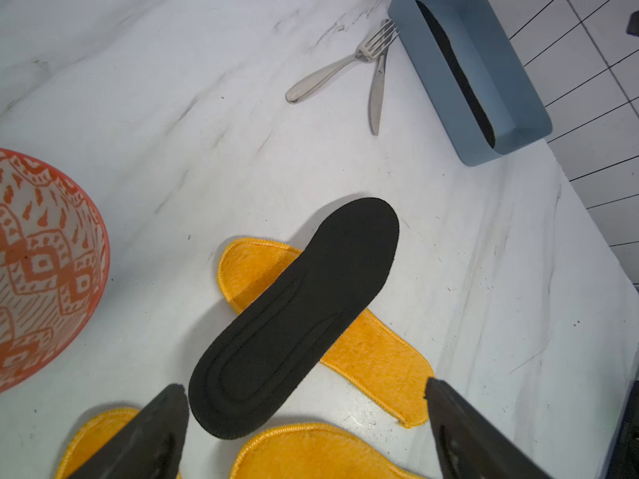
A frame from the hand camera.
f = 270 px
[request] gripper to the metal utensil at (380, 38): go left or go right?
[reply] Right
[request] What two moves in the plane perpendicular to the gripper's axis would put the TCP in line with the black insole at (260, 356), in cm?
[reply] 2.8 centimetres left, 7.5 centimetres down
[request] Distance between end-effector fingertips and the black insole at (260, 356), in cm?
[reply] 11.3 centimetres
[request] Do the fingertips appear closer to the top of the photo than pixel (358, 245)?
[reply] No
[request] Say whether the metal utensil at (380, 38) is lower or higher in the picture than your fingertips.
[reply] Higher
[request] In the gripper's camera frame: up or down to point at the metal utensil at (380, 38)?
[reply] Up
